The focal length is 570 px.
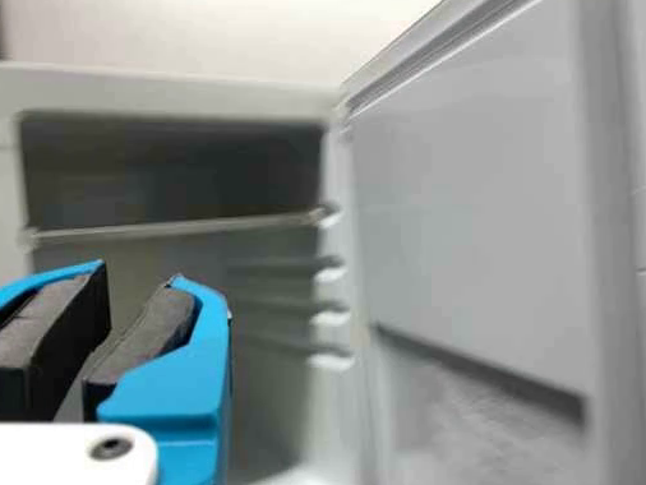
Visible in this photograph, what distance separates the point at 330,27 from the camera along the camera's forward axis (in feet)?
1.842

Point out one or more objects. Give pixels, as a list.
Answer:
- shelf (180, 229)

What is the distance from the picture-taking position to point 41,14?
0.513 metres

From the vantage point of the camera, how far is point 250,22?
548mm

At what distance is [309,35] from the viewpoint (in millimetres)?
558

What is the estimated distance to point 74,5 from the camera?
51.9 cm

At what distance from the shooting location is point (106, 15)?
0.524 metres

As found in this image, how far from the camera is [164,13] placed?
1.751 feet
